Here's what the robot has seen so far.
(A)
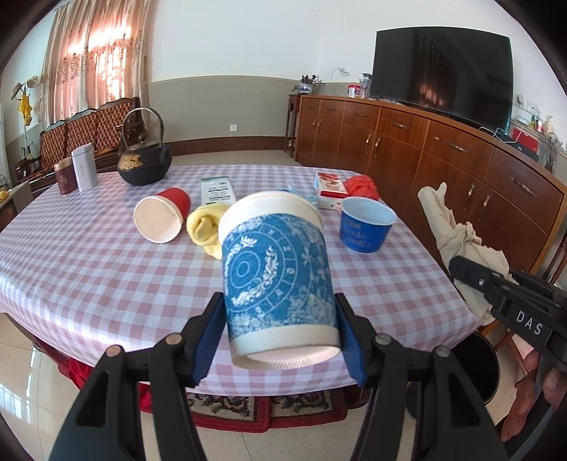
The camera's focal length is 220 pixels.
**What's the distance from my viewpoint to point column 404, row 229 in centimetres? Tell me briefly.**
35.0 cm from the camera.

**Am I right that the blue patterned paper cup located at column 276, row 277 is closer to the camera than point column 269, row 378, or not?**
yes

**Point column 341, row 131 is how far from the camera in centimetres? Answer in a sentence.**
It's about 144.9 cm away.

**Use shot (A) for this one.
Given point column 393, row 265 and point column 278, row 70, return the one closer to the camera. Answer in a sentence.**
Point column 393, row 265 is nearer.

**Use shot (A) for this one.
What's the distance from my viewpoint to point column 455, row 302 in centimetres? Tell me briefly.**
Somewhere near 21.0 cm.

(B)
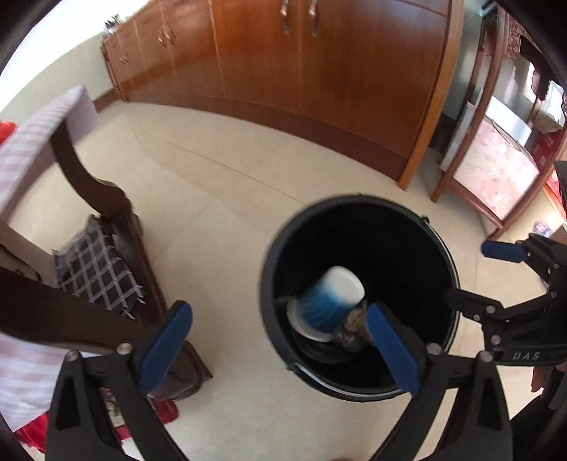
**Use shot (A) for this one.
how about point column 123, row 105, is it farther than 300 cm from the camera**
no

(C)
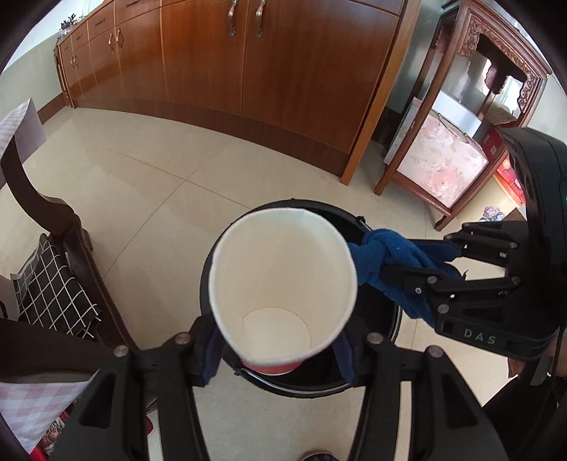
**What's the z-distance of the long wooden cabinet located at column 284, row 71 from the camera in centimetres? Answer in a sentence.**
It's about 46.1 cm away.

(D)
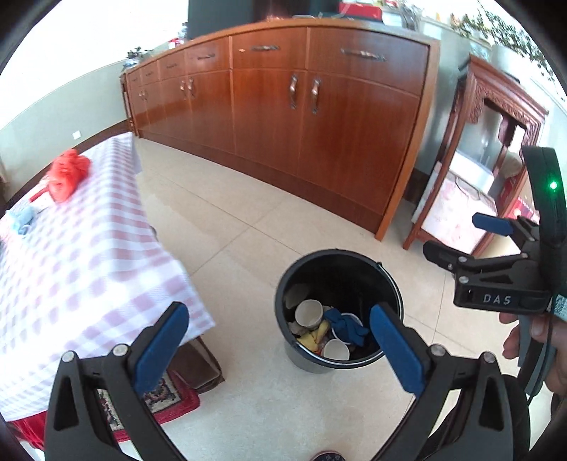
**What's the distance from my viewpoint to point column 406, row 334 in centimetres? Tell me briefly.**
7.2 cm or so.

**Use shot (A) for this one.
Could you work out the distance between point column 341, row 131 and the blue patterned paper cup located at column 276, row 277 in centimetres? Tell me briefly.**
Close to 168.2 cm.

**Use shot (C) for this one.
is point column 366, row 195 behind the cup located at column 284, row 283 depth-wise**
yes

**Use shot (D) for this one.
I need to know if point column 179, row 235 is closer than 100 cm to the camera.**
yes

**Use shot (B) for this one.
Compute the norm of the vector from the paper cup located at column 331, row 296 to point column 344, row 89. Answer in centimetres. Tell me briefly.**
56.5 cm

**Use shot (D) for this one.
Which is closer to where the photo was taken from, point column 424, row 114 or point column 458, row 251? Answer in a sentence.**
That's point column 458, row 251.

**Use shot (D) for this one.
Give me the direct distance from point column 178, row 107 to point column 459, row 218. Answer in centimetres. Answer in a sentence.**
The distance is about 157.7 cm.

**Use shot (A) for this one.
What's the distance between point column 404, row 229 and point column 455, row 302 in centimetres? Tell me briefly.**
Looks like 17.5 cm.

